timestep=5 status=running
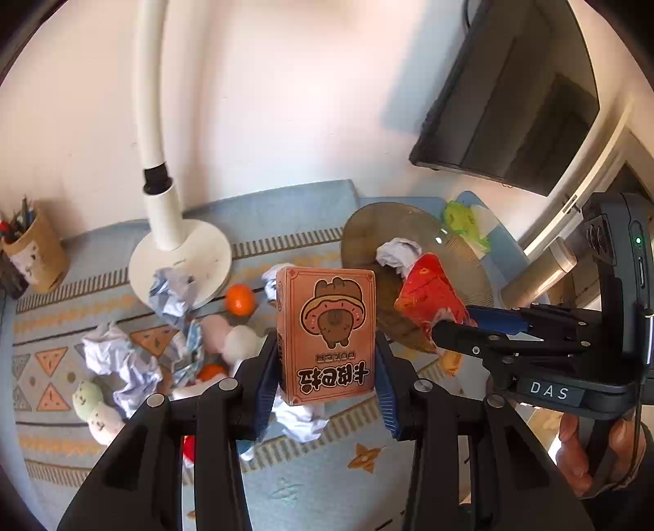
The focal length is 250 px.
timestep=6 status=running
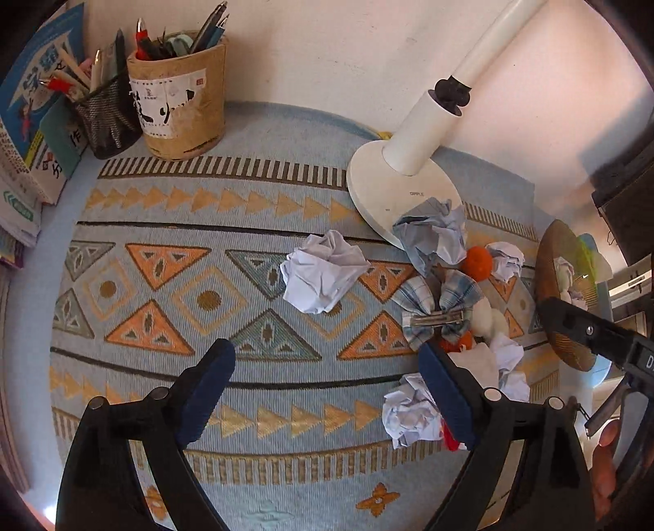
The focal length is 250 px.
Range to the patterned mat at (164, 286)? roughly 17.7 cm
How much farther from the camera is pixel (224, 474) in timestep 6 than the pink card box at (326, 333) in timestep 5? 4.1 cm
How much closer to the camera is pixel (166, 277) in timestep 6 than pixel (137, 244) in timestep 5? 13.9 cm
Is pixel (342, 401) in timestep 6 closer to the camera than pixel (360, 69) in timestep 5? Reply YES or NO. YES
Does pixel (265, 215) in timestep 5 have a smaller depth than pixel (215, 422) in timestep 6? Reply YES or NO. NO
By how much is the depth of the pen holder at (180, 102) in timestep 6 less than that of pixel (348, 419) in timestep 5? 11.0 cm
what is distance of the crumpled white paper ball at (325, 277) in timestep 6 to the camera roughly 16.7 cm
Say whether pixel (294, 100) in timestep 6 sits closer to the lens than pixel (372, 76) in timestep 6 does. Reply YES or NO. NO
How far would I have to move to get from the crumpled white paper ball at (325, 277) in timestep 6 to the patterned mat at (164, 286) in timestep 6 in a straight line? roughly 13.3 cm
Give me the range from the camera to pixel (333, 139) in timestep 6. roughly 28.0 cm
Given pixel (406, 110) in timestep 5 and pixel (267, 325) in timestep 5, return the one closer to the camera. pixel (267, 325) in timestep 5
